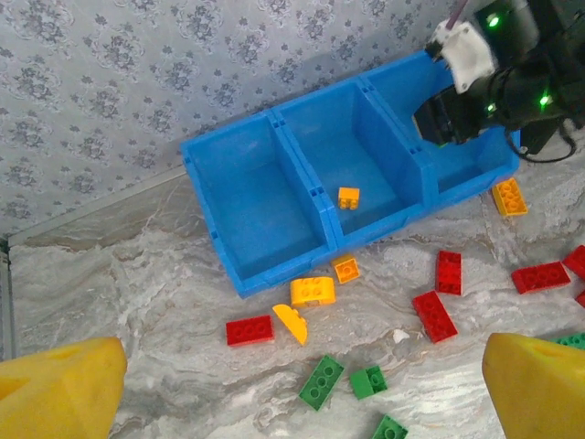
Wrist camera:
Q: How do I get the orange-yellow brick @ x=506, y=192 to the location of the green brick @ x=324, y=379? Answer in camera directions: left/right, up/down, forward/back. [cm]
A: left: 29.5 centimetres, down: 24.9 centimetres, back: 9.7 centimetres
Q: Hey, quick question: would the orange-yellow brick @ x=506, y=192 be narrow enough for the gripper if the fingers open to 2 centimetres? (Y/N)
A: N
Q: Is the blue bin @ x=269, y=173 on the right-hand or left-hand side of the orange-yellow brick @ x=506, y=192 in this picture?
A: left
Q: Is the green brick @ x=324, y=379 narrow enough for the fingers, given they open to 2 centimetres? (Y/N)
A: N
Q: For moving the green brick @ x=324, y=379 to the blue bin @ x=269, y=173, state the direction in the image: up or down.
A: up
